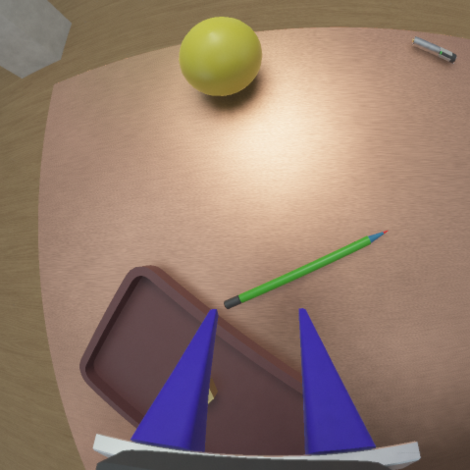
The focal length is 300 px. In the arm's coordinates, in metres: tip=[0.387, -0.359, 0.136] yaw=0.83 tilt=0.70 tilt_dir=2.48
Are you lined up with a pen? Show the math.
Pen: at (302, 271)
Spot straight below the gripper: (278, 279)
Offset right in the image: about 0.019 m
Offset up in the image: about 0.006 m
Image right, in the arm's axes = (cos(yaw), sin(yaw)) = (cos(0.83), sin(0.83)) = (0.675, 0.738)
Image up, in the arm's axes = (-sin(yaw), cos(yaw)) = (-0.738, 0.675)
Move = offset right * image right + offset up * image up = 0.019 * (0.675, 0.738) + 0.006 * (-0.738, 0.675) = (0.008, 0.018) m
Target = tip + move = (0.387, -0.359) + (0.008, 0.018) = (0.395, -0.341) m
Length of the move = sqrt(0.008^2 + 0.018^2) = 0.01970 m
Lined up (within 0.02 m)? 0.01970 < 0.02, so yes
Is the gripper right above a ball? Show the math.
Ball: at (220, 56)
Spot straight below the gripper: (278, 279)
Offset right in the image: about -0.034 m
Offset up in the image: about 0.156 m
Image right, in the arm's axes = (cos(yaw), sin(yaw)) = (cos(0.83), sin(0.83)) = (0.675, 0.738)
Image up, in the arm's axes = (-sin(yaw), cos(yaw)) = (-0.738, 0.675)
Move = offset right * image right + offset up * image up = -0.034 * (0.675, 0.738) + 0.156 * (-0.738, 0.675) = (-0.138, 0.080) m
Target = tip + move = (0.387, -0.359) + (-0.138, 0.080) = (0.249, -0.279) m
Length of the move = sqrt((-0.138)^2 + 0.080^2) = 0.160 m
Lined up (within 0.02 m)? 0.160 >= 0.02, so no
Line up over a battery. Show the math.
Battery: at (434, 49)
Spot straight below the gripper: (278, 279)
Offset right in the image: about 0.150 m
Offset up in the image: about 0.205 m
Image right, in the arm's axes = (cos(yaw), sin(yaw)) = (cos(0.83), sin(0.83)) = (0.675, 0.738)
Image up, in the arm's axes = (-sin(yaw), cos(yaw)) = (-0.738, 0.675)
Move = offset right * image right + offset up * image up = 0.150 * (0.675, 0.738) + 0.205 * (-0.738, 0.675) = (-0.050, 0.249) m
Target = tip + move = (0.387, -0.359) + (-0.050, 0.249) = (0.337, -0.110) m
Length of the move = sqrt((-0.050)^2 + 0.249^2) = 0.254 m
Lined up to begin with (within 0.02 m)? 0.254 >= 0.02, so no
